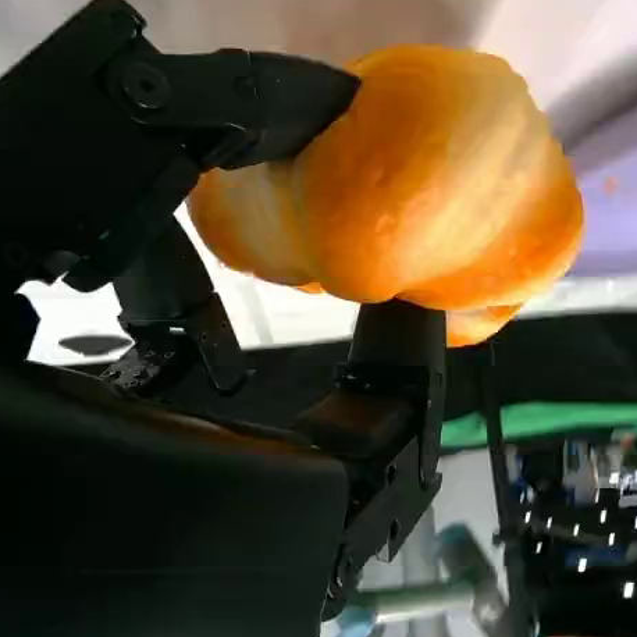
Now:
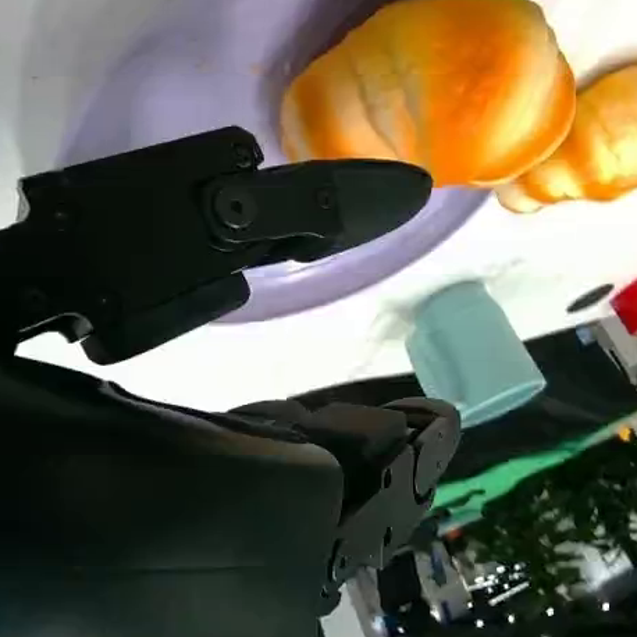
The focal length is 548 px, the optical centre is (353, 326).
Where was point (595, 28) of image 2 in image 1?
out of view
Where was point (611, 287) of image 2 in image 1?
out of view
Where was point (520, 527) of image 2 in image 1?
out of view
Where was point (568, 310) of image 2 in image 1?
out of view
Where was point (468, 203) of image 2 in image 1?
out of view
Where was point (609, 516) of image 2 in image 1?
out of view
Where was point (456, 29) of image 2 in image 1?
out of view
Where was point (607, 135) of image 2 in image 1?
out of view
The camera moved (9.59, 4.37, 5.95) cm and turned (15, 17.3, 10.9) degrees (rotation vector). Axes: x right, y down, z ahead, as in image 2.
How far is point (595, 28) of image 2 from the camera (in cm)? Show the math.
In image 1: out of view, so can't triangulate
Depth by eye ≈ 24.6 cm
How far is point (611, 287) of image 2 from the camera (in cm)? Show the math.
In image 1: out of view, so can't triangulate
Depth by eye ≈ 61.9 cm
